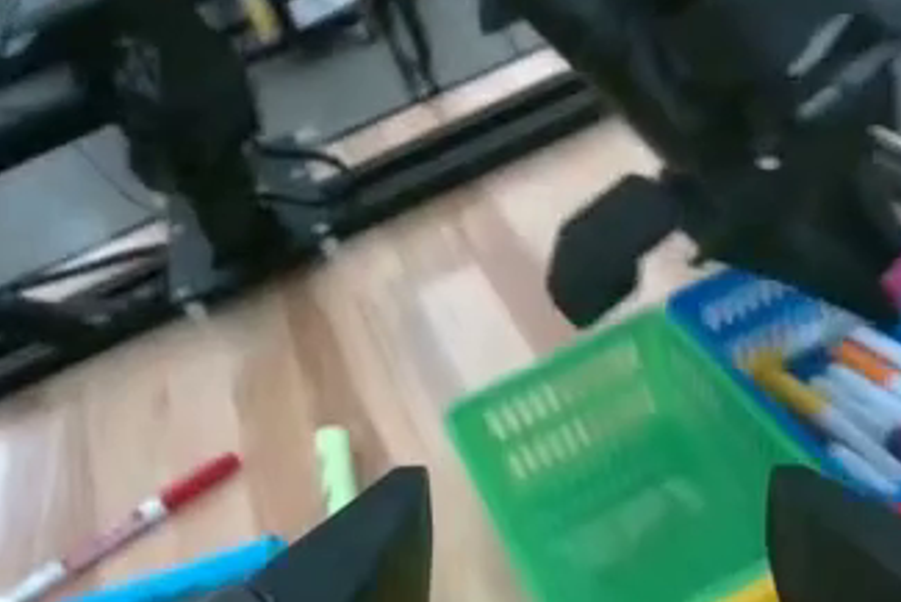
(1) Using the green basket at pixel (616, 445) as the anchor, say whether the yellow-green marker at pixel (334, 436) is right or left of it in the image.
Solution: Left
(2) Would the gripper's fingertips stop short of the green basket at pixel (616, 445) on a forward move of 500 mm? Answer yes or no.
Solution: No
